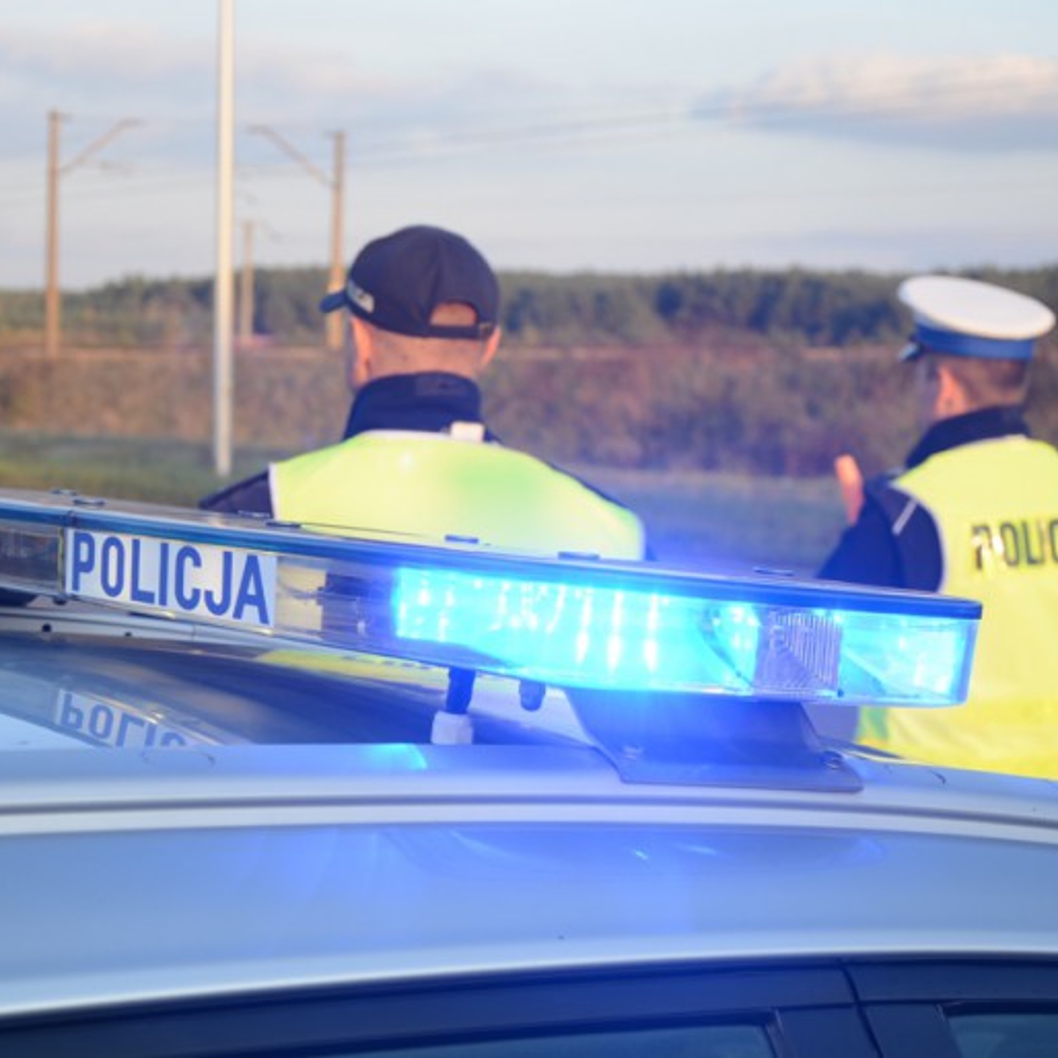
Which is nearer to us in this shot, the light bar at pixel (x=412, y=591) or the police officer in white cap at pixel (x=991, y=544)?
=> the light bar
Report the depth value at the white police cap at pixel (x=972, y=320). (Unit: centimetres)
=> roughly 447.4 cm
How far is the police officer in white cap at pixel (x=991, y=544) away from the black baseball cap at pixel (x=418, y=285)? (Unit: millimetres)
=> roughly 938 mm
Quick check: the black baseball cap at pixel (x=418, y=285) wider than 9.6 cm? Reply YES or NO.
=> YES
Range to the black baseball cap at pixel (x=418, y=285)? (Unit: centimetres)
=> roughly 414.6 cm
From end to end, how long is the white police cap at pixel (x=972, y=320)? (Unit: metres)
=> roughly 0.241 m
